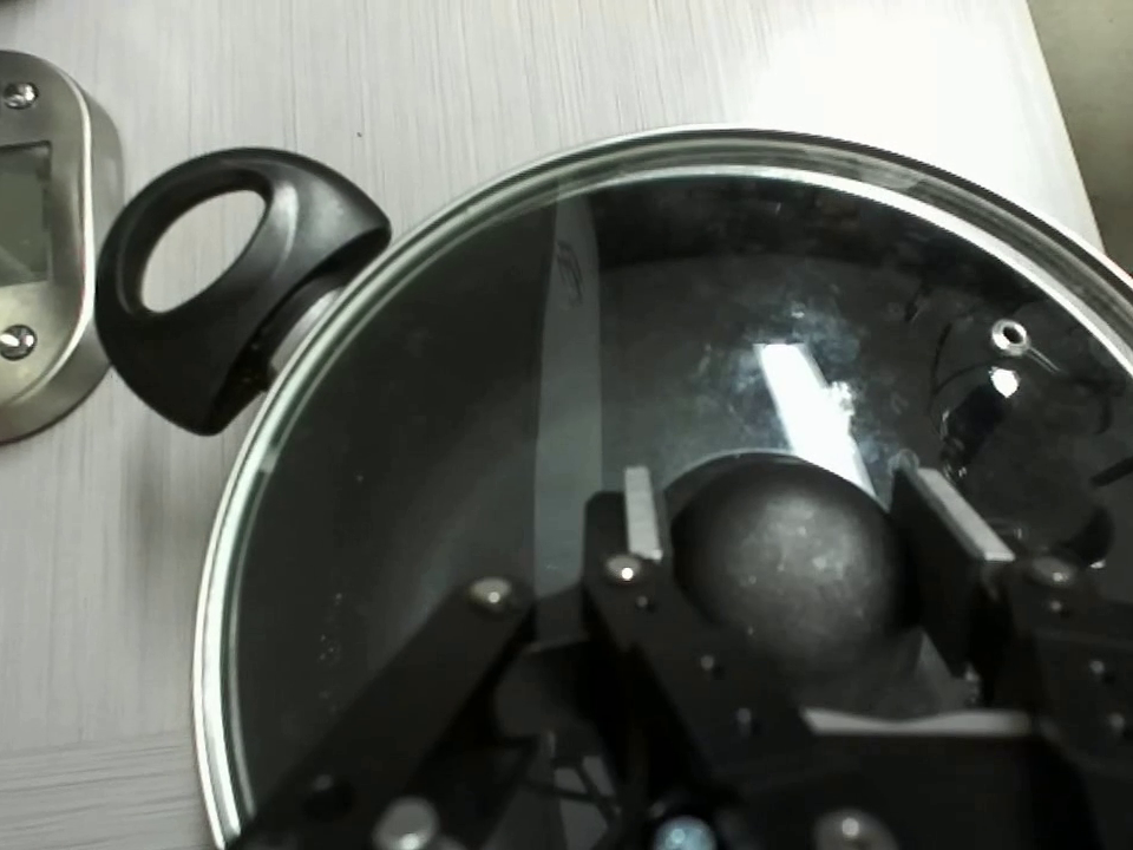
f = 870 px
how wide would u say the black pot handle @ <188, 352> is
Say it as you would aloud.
Two inches.
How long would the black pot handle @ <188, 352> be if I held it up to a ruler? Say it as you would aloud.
Three inches.
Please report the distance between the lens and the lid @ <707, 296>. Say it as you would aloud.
Nine inches.
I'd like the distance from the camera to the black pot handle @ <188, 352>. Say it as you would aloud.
Nine inches.
